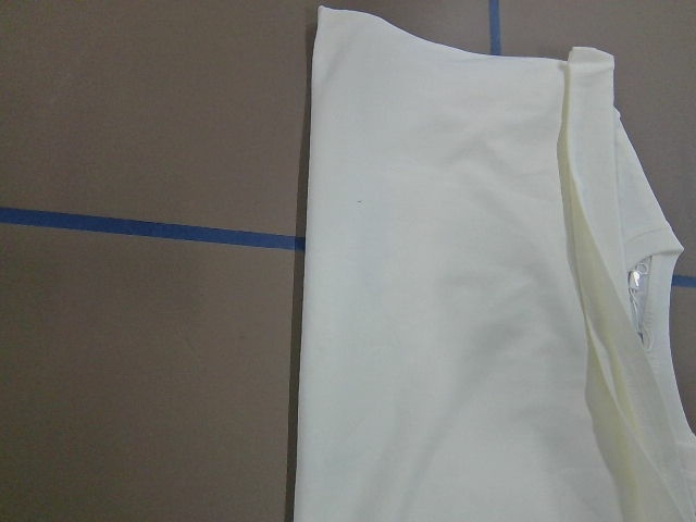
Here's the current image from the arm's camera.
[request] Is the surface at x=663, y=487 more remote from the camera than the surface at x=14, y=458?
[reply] Yes.
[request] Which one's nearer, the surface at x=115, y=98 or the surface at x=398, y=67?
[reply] The surface at x=115, y=98.
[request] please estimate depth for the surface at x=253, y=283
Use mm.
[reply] 341 millimeters.
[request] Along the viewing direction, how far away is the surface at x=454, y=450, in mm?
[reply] 349 millimeters.
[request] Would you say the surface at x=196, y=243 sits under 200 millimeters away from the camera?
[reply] No.
